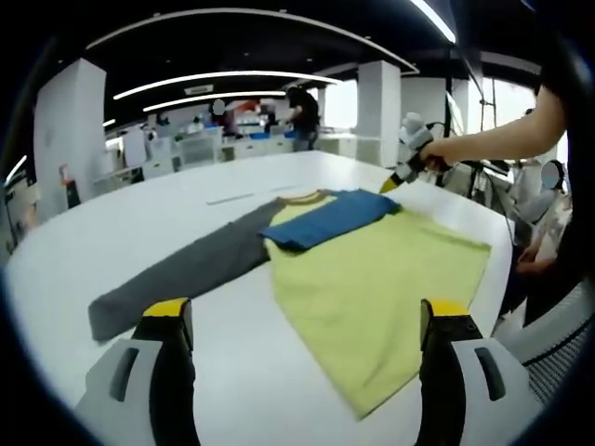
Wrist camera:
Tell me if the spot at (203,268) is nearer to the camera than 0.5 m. Yes.
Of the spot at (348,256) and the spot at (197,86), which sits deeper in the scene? spot at (197,86)
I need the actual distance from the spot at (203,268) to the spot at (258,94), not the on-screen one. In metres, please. 6.82
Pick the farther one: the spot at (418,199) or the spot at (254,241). spot at (418,199)
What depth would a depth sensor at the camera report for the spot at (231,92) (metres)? 5.15
